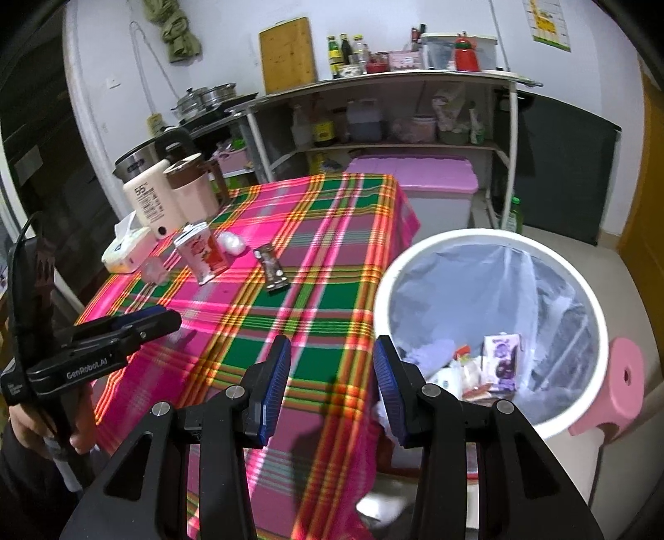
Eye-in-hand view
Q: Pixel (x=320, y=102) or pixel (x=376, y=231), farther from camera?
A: Pixel (x=320, y=102)
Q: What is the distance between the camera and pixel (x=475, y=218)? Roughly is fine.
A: 112 cm
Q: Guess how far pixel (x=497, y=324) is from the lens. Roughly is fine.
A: 29 cm
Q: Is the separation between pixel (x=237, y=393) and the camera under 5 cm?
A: No
